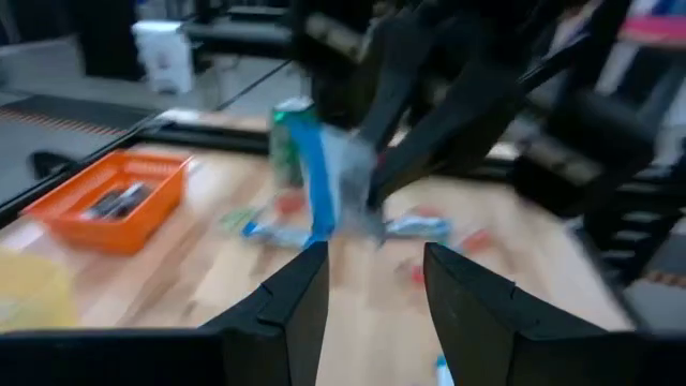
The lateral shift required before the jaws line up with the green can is 83 mm left.
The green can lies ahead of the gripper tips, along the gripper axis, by 411 mm.
